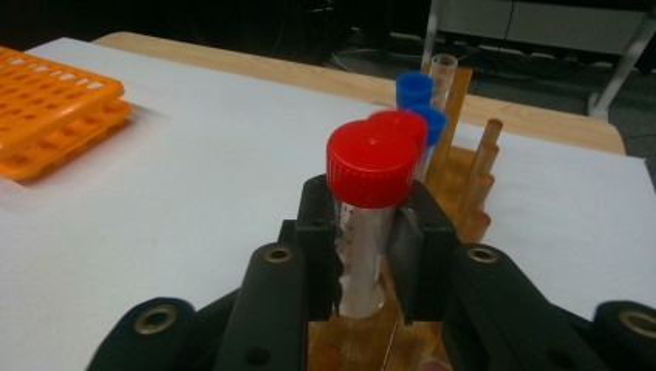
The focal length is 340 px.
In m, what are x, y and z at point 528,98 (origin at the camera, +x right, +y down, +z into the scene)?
(0.924, -0.400, 1.536)

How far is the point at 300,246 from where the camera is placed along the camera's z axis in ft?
0.246

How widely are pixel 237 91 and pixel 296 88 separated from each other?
0.071 meters

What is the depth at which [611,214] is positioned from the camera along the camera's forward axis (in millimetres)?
248

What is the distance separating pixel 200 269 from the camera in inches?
8.97

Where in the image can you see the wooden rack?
(464, 166)

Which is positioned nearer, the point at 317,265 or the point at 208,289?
the point at 317,265

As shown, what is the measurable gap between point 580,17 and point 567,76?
0.447m

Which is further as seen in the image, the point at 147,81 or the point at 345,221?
the point at 147,81

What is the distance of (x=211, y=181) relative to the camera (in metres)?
0.291

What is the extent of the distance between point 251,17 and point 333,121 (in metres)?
1.341

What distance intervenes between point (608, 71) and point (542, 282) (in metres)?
2.021

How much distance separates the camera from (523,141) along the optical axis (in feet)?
1.039

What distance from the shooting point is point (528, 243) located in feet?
0.765

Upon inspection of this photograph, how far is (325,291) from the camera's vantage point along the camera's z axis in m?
0.079

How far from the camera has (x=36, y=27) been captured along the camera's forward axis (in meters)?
1.048

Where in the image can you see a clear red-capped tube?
[370,166]

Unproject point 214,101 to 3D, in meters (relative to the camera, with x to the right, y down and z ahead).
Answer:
(-0.131, -0.097, 0.390)

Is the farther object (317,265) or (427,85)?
(427,85)
